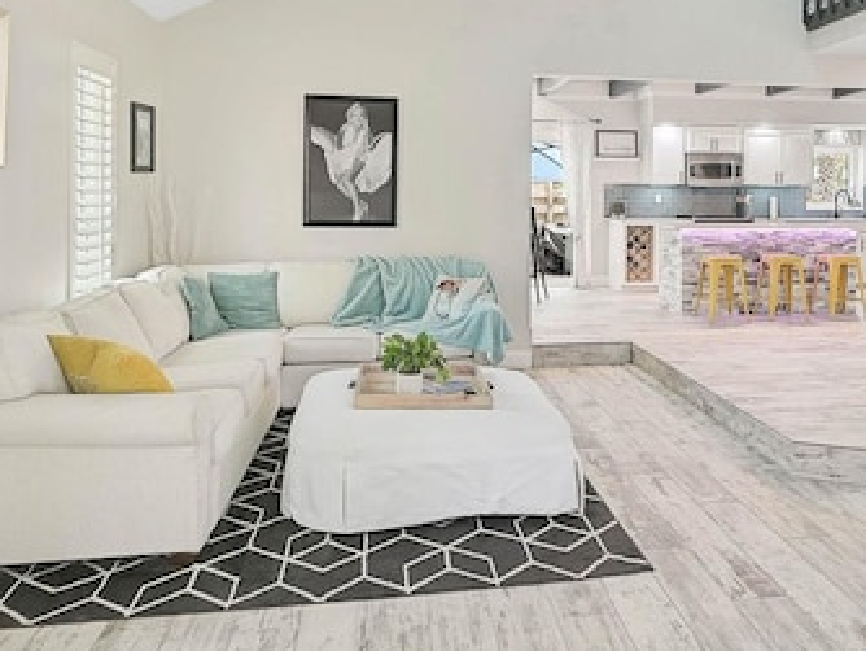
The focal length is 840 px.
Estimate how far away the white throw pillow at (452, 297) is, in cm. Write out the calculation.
Edges: (426, 316), (486, 280)
Actual span: about 46.2 cm
Span in the image = sqrt((486 - 426)^2 + (316 - 280)^2) = 70 px
Depth = focal length * actual span / span in the image = 840 * 46.2 / 70 = 554.4 cm
